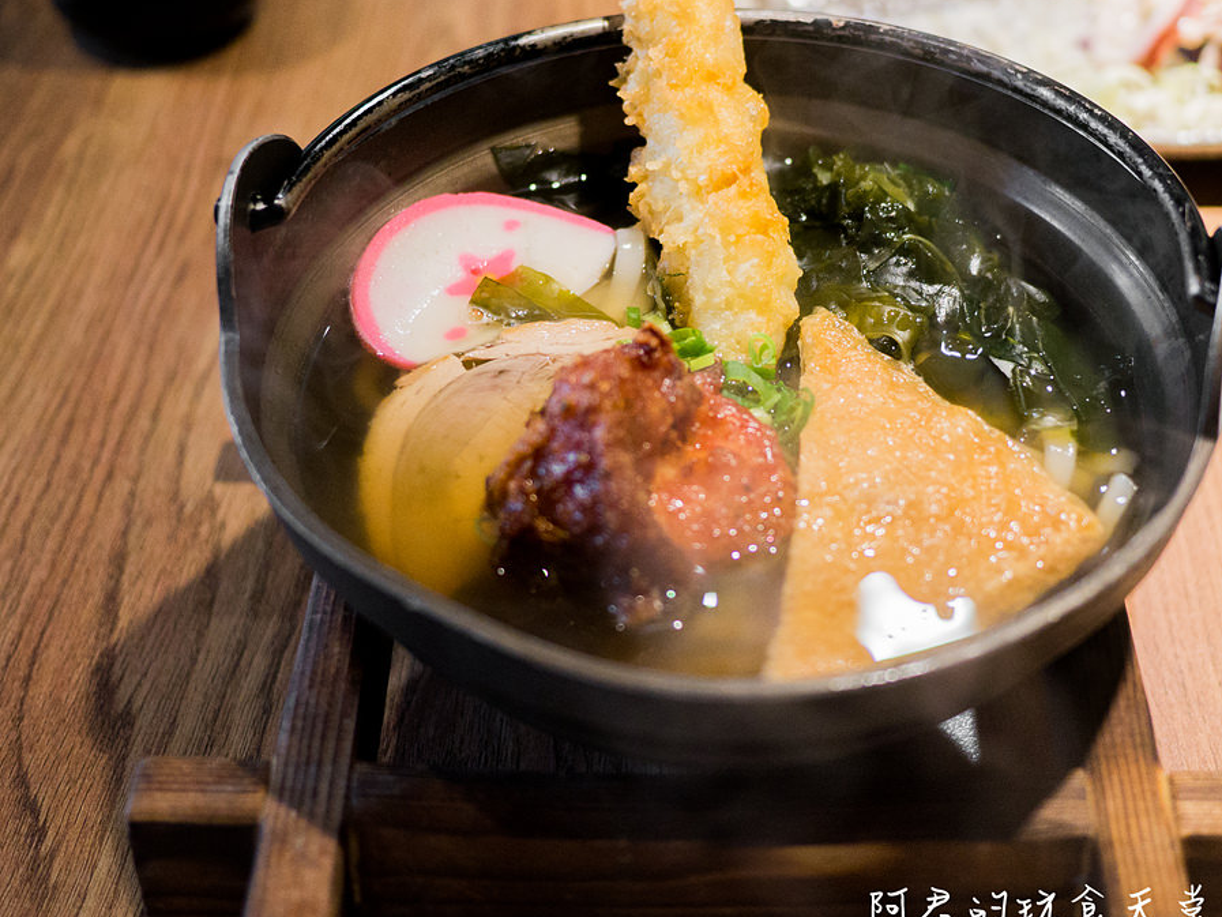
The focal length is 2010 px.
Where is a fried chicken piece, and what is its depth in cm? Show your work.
Pixel: (638, 485)
Edge pixels: (496, 522), (777, 448)
Span in pixels = √((777 − 496)² + (522 − 448)²) = 291 px
Physical span ≈ 5.1 cm
Distance = focal length × physical span ÷ span in pixels = 2010 × 5.1 ÷ 291 = 35.2 cm
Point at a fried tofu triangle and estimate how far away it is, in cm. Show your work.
Pixel: (910, 504)
Edge pixels: (801, 357), (1025, 605)
Span in pixels = √((1025 − 801)² + (605 − 357)²) = 334 px
Physical span ≈ 6.1 cm
Distance = focal length × physical span ÷ span in pixels = 2010 × 6.1 ÷ 334 = 36.7 cm
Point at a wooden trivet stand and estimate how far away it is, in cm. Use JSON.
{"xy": [696, 865], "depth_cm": 34.5}
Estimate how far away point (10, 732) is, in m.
0.406
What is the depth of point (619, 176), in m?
0.455
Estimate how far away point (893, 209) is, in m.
0.440
